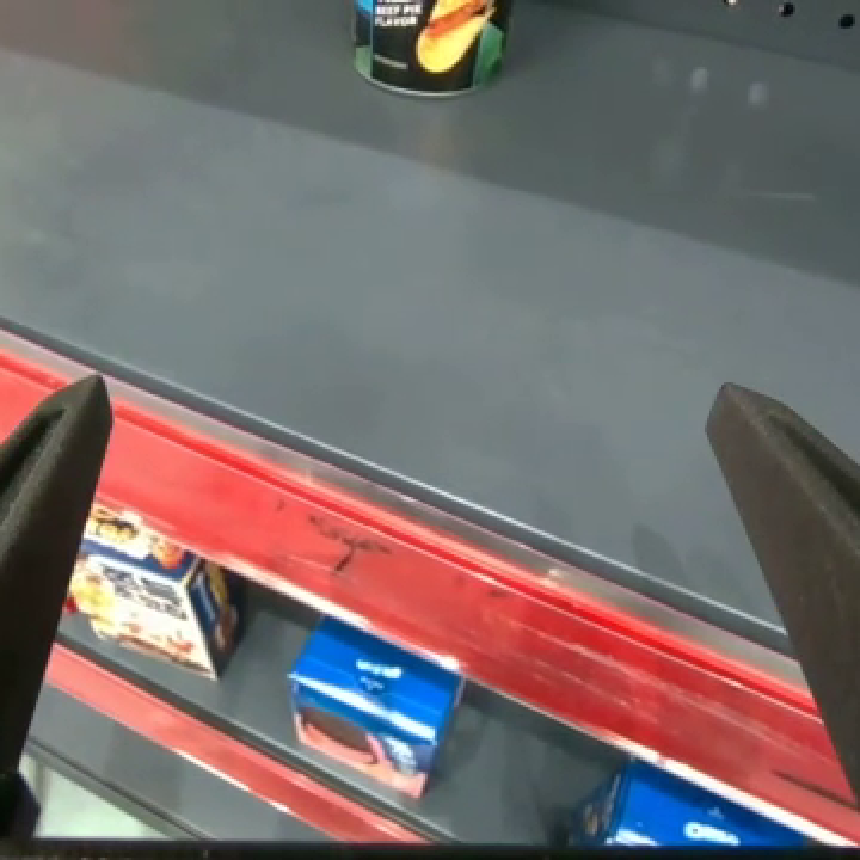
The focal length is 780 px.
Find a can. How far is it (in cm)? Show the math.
Location: (428, 44)
Edges: (354, 47), (502, 47)
Size in pixels = 502 − 354 = 148 px
Real size ≈ 6.7 cm
Depth = focal length × real size ÷ size in pixels = 780 × 6.7 ÷ 148 = 35.3 cm
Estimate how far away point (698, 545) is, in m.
0.22
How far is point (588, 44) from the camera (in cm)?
38.1
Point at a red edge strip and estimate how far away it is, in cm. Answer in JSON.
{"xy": [557, 648], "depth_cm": 22.6}
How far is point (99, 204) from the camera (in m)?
0.30
